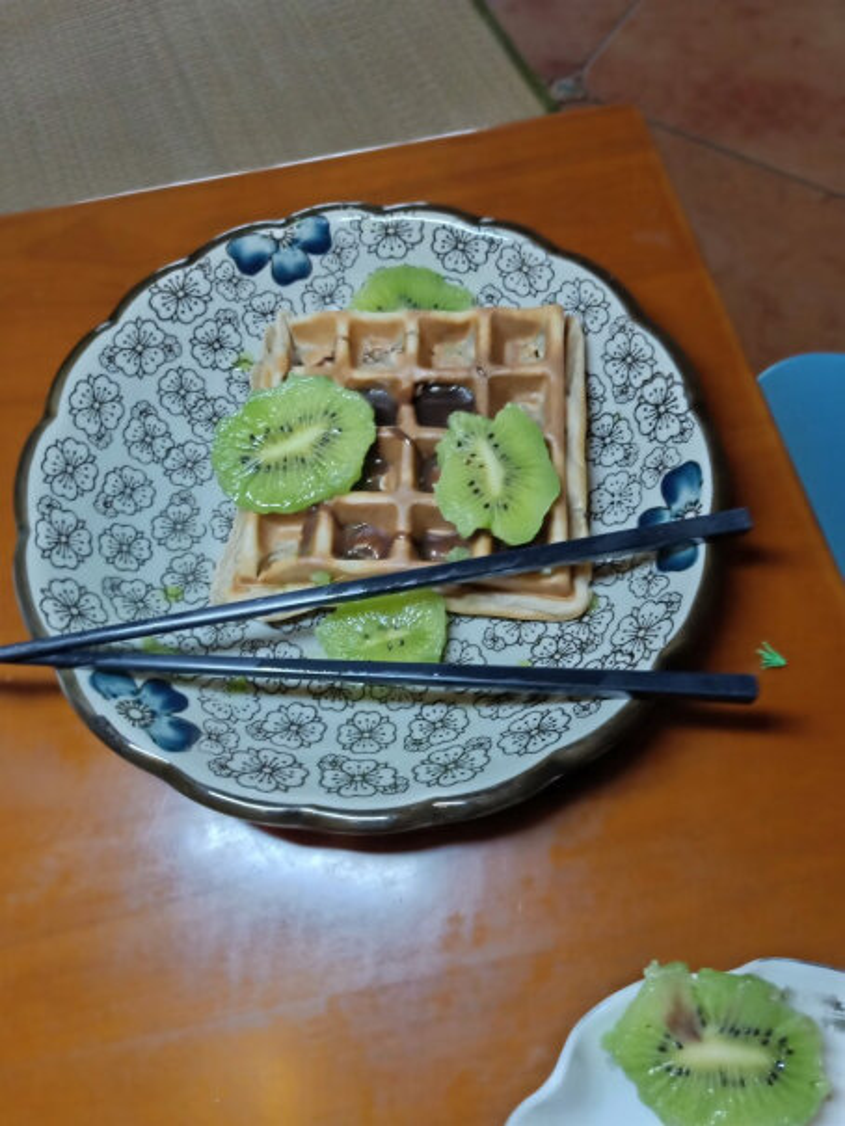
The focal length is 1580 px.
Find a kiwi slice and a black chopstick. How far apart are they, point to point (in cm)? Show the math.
Kiwi slice: pixel (293, 445), depth: about 50.4 cm
Black chopstick: pixel (434, 672), depth: about 45.0 cm
Difference across the image: about 8.2 cm
Depth difference = 50.4 - 45.0 = 5.4 cm
Straight-line distance = sqrt(difference across the image^2 + depth difference^2) = sqrt(8.2^2 + 5.4^2) = 9.8 cm
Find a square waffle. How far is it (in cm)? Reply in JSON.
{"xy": [406, 451], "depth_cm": 50.3}
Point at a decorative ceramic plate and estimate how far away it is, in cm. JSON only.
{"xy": [174, 529], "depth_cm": 51.4}
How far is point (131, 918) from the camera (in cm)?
45.6
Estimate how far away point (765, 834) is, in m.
0.451
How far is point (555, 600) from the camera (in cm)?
48.3
